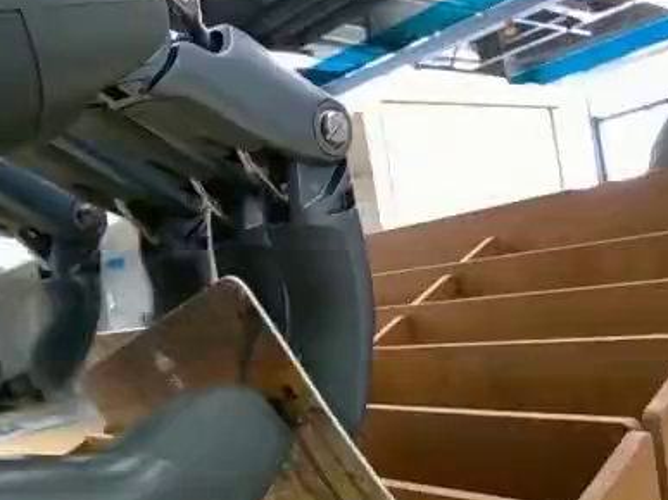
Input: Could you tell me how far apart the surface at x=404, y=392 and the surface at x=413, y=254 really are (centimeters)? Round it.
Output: 9cm.
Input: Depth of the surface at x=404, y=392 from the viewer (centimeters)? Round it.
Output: 21cm.
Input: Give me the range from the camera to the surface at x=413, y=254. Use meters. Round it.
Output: 0.29m.
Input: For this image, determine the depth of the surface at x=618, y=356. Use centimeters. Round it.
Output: 16cm.
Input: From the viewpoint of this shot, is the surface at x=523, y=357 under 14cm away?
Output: No.
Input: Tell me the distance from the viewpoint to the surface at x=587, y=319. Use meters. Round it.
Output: 0.19m.
